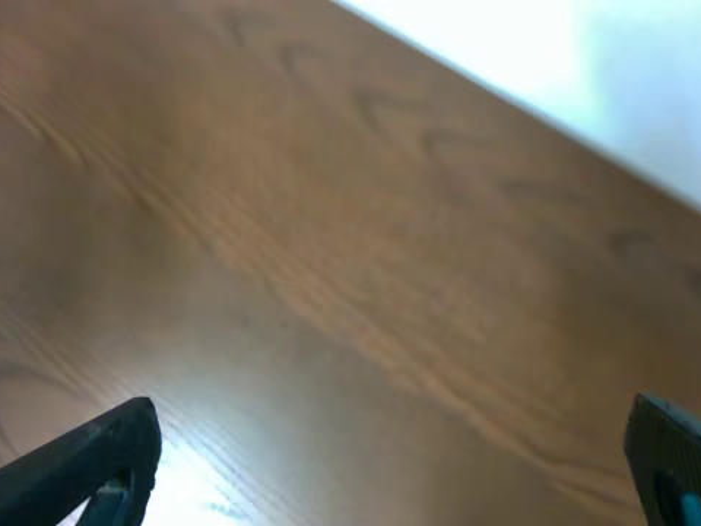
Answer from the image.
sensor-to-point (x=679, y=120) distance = 0.433 m
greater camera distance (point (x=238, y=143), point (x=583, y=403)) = point (x=238, y=143)
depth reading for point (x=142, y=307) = 0.503 m
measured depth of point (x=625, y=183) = 0.521 m
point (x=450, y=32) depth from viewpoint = 0.528 m
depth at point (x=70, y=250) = 0.522 m
